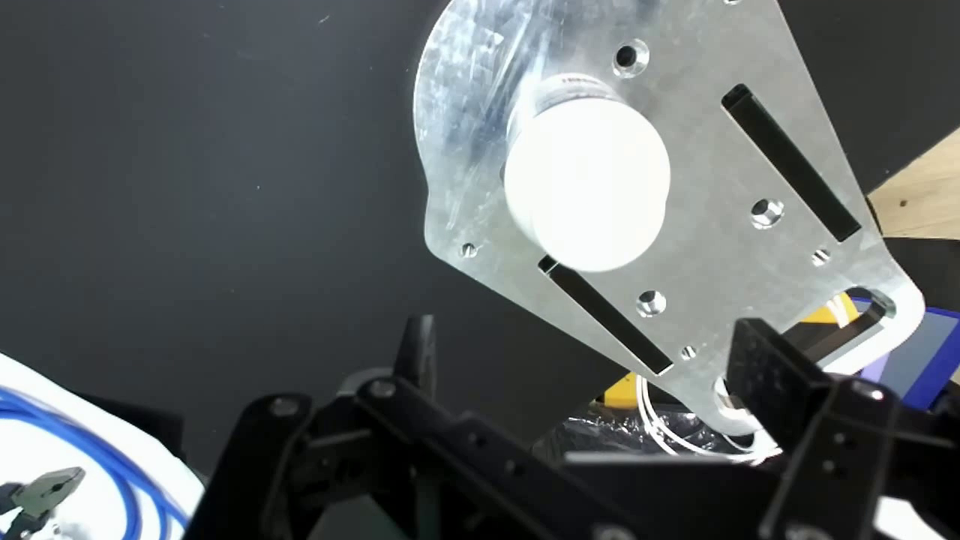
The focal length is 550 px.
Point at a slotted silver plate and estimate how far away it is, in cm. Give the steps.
Pixel: (705, 172)
Edge pixels: (475, 279), (824, 108)
Span in pixels = √((824 - 475)² + (279 - 108)²) = 389 px
Real span ≈ 17.7 cm
Distance = focal length × real span / span in pixels = 550 × 17.7 / 389 = 25.0 cm
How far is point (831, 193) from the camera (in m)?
0.26
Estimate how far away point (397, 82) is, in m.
0.27
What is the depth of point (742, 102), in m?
0.24
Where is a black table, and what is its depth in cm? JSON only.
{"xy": [226, 188], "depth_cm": 29.2}
